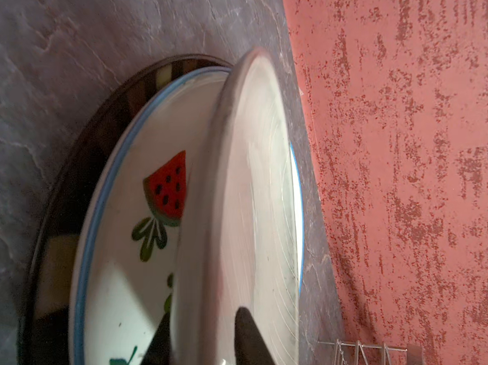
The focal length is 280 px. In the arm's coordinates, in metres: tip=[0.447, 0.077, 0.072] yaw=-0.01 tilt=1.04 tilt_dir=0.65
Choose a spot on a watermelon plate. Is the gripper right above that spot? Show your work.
Watermelon plate: pixel (131, 263)
Going straight down, the gripper lands at: (128, 301)
Offset right in the picture ≈ 0.002 m
Offset up in the picture ≈ 0.014 m
Picture right, in the arm's axes = (cos(yaw), sin(yaw)) = (cos(-0.01), sin(-0.01)) = (1.000, -0.010)
Picture up, in the arm's axes = (-sin(yaw), cos(yaw)) = (0.010, 1.000)
Move = offset right × picture right + offset up × picture up = 0.002 × (1.000, -0.010) + 0.014 × (0.010, 1.000) = (0.002, 0.014) m
Target = tip + move = (0.447, 0.077) + (0.002, 0.014) = (0.449, 0.091) m
Length of the move = √(0.002² + 0.014²) = 0.014 m
Lined up (within 0.02 m)? 0.014 < 0.02, so yes
